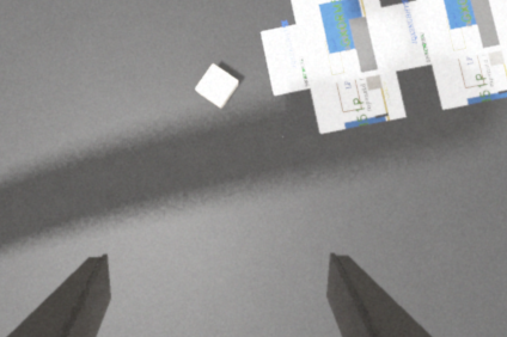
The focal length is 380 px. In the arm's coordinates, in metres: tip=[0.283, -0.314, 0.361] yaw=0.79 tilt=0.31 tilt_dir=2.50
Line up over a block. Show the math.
Block: at (217, 86)
Going straight down, the gripper lands at: (232, 174)
Error right in the image ≈ -0.014 m
Error up in the image ≈ 0.090 m
Image right, in the arm's axes = (cos(yaw), sin(yaw)) = (cos(0.79), sin(0.79)) = (0.704, 0.710)
Image up, in the arm's axes = (-sin(yaw), cos(yaw)) = (-0.710, 0.704)
Move = error right × image right + error up × image up = -0.014 × (0.704, 0.710) + 0.090 × (-0.710, 0.704) = (-0.074, 0.053) m
New position = tip + move = (0.283, -0.314) + (-0.074, 0.053) = (0.209, -0.261) m
Distance to move = √((-0.074)² + 0.053²) = 0.091 m
Already lined up (within 0.02 m)? 0.091 ≥ 0.02, so no
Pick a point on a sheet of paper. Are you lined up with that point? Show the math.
Sheet of paper: at (401, 19)
Going straight down, the gripper lands at: (232, 174)
Error right in the image ≈ 0.182 m
Error up in the image ≈ 0.164 m
Image right, in the arm's axes = (cos(yaw), sin(yaw)) = (cos(0.79), sin(0.79)) = (0.704, 0.710)
Image up, in the arm's axes = (-sin(yaw), cos(yaw)) = (-0.710, 0.704)
Move = error right × image right + error up × image up = 0.182 × (0.704, 0.710) + 0.164 × (-0.710, 0.704) = (0.012, 0.245) m
New position = tip + move = (0.283, -0.314) + (0.012, 0.245) = (0.295, -0.069) m
Distance to move = √(0.012² + 0.245²) = 0.245 m
Lined up (within 0.02 m)? 0.245 ≥ 0.02, so no
